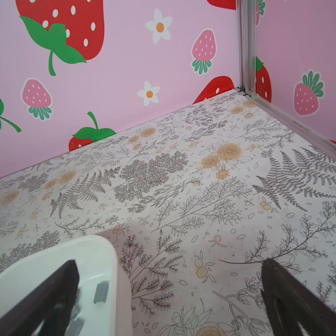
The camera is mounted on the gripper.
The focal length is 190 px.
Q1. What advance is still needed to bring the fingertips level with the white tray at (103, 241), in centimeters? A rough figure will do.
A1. about 9 centimeters

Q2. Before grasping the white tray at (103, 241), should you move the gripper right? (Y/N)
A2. N

